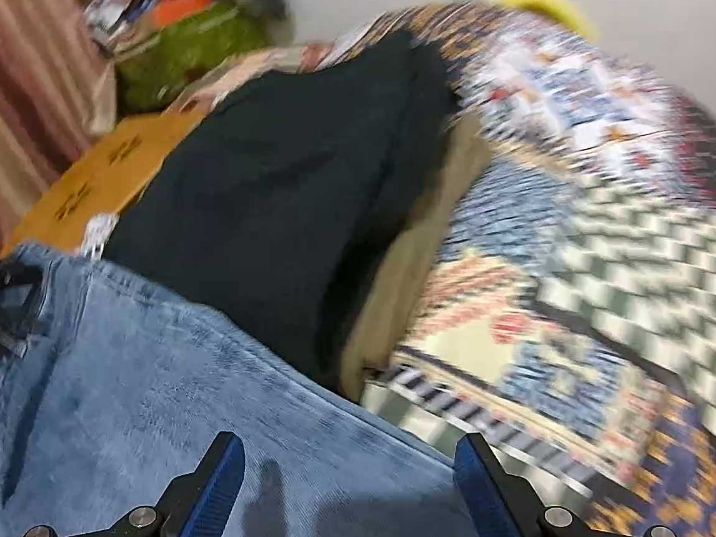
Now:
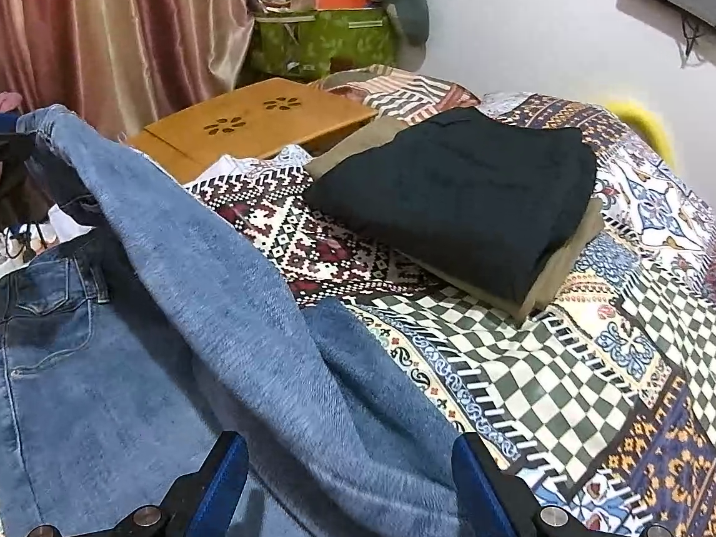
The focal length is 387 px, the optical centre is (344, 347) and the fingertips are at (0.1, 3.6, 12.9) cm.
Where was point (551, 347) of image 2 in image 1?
[420, 425]
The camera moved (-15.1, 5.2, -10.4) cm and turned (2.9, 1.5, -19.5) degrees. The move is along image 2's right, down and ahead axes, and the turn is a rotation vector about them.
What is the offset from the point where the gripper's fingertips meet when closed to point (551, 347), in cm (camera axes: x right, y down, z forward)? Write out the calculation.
Match in image 1: (420, 425)
Lens distortion: too large to triangulate
Depth by eye ≈ 26.1 cm
Right of the camera ≈ 15.7 cm
Down from the camera ≈ 0.0 cm
From the fingertips = (right, down, depth) - fingertips = (15.7, 0.0, 26.1) - (0.1, 3.6, 12.9) = (15.6, -3.6, 13.2) cm
Between the fingers? no
